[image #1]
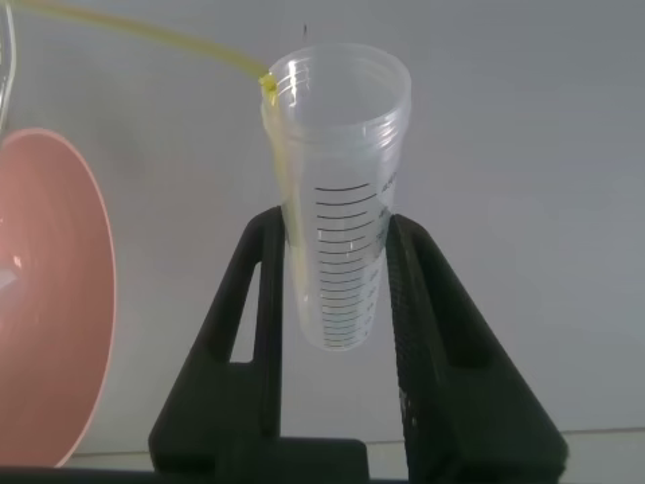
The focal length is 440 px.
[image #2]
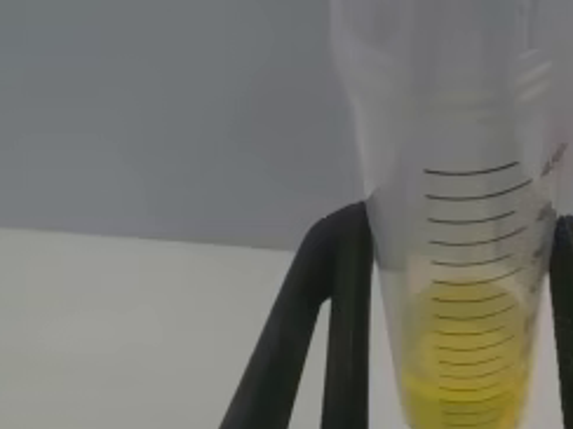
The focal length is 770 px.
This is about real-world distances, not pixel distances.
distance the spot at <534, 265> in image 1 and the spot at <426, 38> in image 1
Approx. 8 inches
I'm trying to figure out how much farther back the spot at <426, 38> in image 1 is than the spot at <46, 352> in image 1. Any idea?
Approx. 2 inches
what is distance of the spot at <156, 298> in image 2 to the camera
Approx. 17 inches
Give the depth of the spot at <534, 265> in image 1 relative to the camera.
Approx. 14 inches
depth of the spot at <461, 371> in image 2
Approx. 5 inches
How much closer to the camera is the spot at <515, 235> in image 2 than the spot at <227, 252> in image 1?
8 inches
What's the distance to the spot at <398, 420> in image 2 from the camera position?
Approx. 14 inches
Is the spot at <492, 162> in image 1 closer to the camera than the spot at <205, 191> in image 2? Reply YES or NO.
YES
